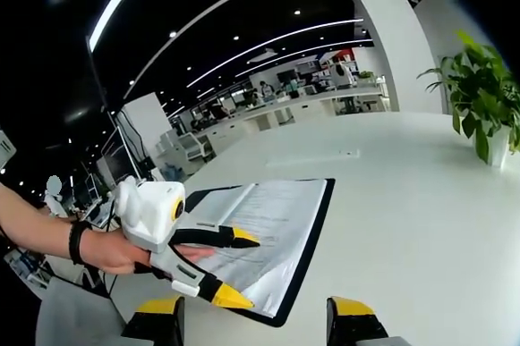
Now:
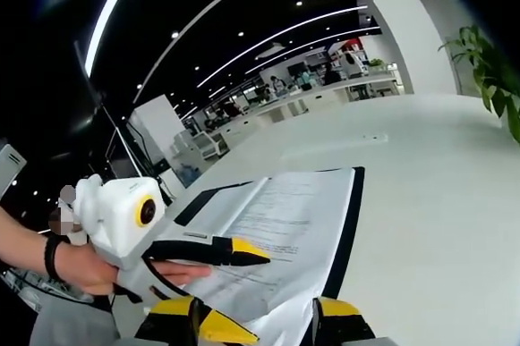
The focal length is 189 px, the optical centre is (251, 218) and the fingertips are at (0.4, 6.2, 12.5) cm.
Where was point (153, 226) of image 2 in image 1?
[178, 219]
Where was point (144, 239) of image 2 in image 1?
[172, 228]
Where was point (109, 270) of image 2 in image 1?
[141, 253]
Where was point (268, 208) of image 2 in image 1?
[255, 208]
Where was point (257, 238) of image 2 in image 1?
[247, 230]
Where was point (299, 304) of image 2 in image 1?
[280, 272]
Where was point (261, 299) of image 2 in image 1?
[253, 273]
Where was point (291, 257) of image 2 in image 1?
[273, 244]
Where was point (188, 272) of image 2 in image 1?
[198, 252]
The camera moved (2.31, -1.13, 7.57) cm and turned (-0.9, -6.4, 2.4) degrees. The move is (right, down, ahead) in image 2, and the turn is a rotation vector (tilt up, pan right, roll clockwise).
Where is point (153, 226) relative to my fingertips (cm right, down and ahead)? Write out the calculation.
Same point in image 1: (178, 219)
Lens distortion: too large to triangulate
Depth ≈ 15.9 cm
Right of the camera ≈ -9.1 cm
Down from the camera ≈ 0.7 cm
Offset = (right, down, depth) - fingertips = (-9.1, 0.7, 15.9) - (0.4, 6.2, 12.5) = (-9.5, -5.5, 3.4) cm
Between the fingers? no
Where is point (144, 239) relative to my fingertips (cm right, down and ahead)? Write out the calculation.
Same point in image 1: (172, 228)
Lens distortion: too large to triangulate
Depth ≈ 14.8 cm
Right of the camera ≈ -9.5 cm
Down from the camera ≈ 1.8 cm
Offset = (right, down, depth) - fingertips = (-9.5, 1.8, 14.8) - (0.4, 6.2, 12.5) = (-9.9, -4.4, 2.3) cm
Between the fingers? no
